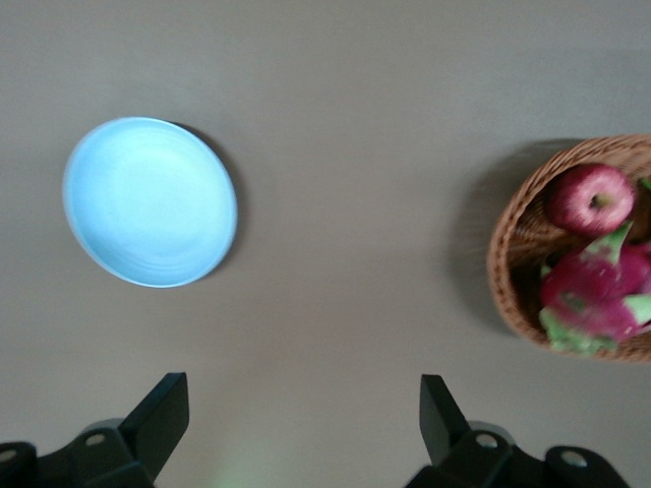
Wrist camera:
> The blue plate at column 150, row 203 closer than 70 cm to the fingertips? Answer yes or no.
yes
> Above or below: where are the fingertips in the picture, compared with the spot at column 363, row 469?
above
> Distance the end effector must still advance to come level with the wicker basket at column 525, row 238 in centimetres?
29.6
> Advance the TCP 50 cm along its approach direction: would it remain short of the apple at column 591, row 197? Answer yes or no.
no
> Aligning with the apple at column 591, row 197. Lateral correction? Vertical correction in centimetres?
25.5 right, then 9.2 up
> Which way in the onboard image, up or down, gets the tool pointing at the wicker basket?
up
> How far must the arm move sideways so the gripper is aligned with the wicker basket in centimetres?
23.8 right
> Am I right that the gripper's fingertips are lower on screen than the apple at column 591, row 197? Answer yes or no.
yes
